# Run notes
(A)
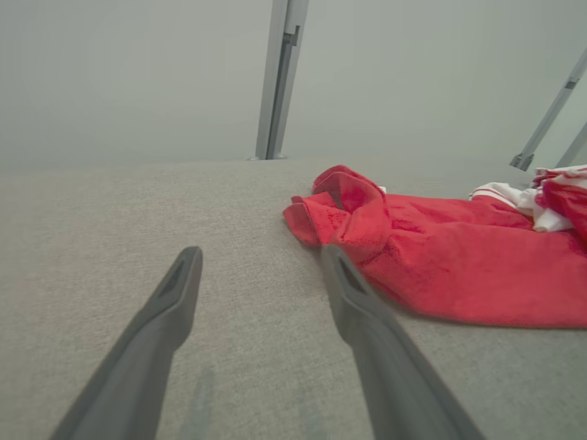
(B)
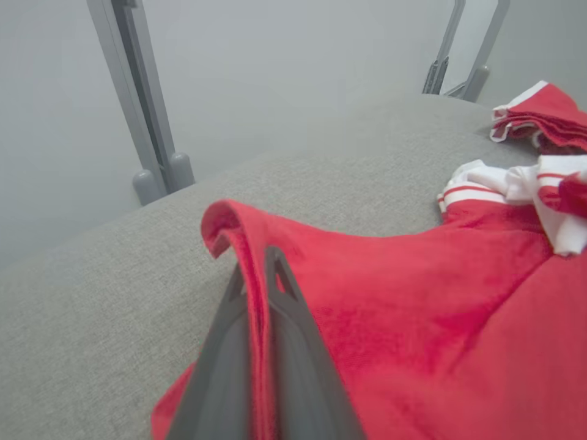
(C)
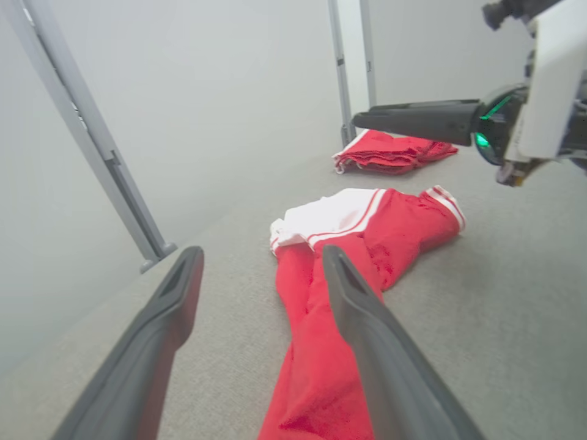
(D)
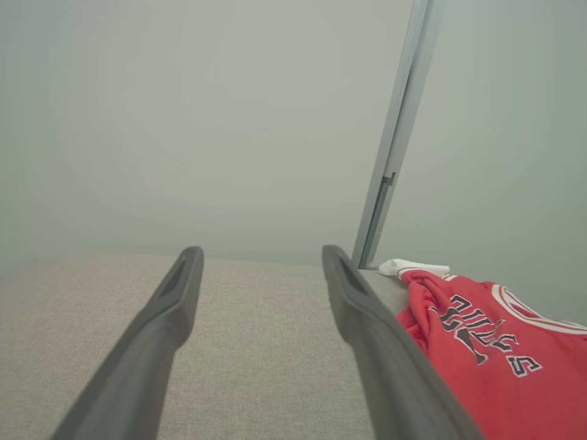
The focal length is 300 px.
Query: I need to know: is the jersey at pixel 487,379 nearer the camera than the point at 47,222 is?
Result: yes
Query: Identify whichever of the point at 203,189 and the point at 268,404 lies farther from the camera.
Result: The more distant is the point at 203,189.
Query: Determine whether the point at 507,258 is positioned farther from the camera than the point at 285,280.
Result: yes
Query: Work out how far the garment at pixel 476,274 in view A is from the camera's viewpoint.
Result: It's 228mm away.
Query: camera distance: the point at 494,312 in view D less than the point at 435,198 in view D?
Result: yes
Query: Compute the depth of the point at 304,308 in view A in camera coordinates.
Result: Close to 189mm.
